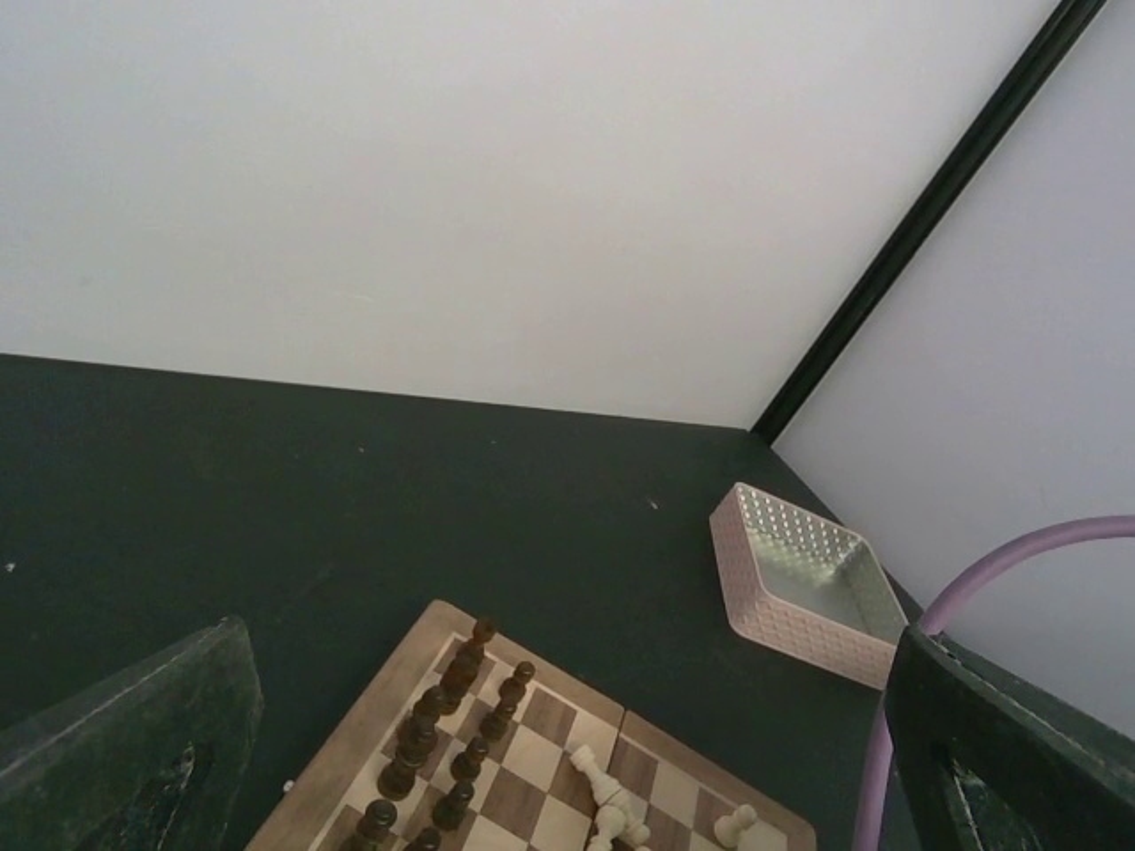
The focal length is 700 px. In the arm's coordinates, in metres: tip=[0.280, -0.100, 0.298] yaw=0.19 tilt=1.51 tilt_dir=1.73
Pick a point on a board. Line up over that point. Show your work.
Board: pixel (534, 805)
Where the gripper would land: below the image
Offset right in the image ≈ 0.096 m
Offset up in the image ≈ 0.156 m
Image right, in the arm's axes = (cos(yaw), sin(yaw)) = (cos(0.19), sin(0.19)) = (0.982, 0.189)
Image up, in the arm's axes = (-sin(yaw), cos(yaw)) = (-0.189, 0.982)
Move = offset right × image right + offset up × image up = 0.096 × (0.982, 0.189) + 0.156 × (-0.189, 0.982) = (0.065, 0.171) m
Target = tip + move = (0.280, -0.100) + (0.065, 0.171) = (0.345, 0.071) m
Distance to move = √(0.065² + 0.171²) = 0.183 m
Lined up to begin with (within 0.02 m)? 0.183 ≥ 0.02, so no
